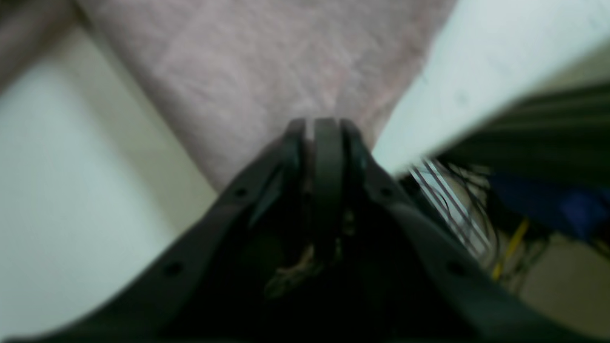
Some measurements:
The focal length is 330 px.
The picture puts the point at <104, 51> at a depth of 14.3 centimeters.
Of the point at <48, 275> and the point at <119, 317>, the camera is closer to the point at <119, 317>.
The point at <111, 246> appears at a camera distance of 15.1 centimeters.
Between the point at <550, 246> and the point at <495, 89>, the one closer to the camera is the point at <495, 89>.
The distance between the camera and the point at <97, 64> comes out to 14.4 centimeters.
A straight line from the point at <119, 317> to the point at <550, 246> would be 115.9 centimeters long.
